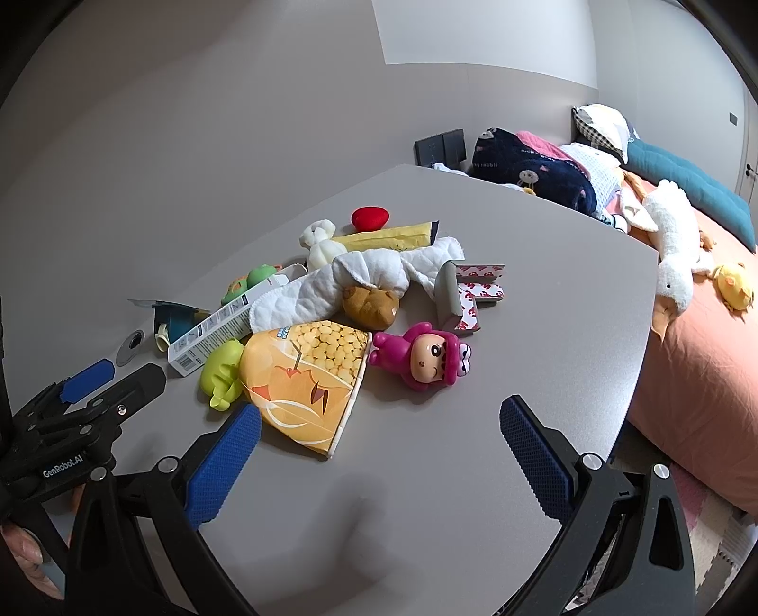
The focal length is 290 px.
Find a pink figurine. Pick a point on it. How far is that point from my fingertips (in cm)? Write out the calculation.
Where the fingertips would meet: at (382, 400), depth ≈ 12.9 cm
Pink figurine: at (427, 356), depth ≈ 18.0 cm
Ahead = object depth − fingertip depth = 18.0 − 12.9 = 5.1 cm
Right of the fingertips ≈ 2.9 cm
Down from the fingertips ≈ -1.4 cm
Total distance = √(ahead² + right² + down²) = √(5.1² + 2.9² + (-1.4)²) = 6.0 cm
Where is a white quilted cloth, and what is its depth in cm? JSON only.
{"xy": [311, 298], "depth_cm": 24.6}
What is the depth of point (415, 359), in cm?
18.4
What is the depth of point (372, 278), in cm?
23.5
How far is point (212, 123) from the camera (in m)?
0.273
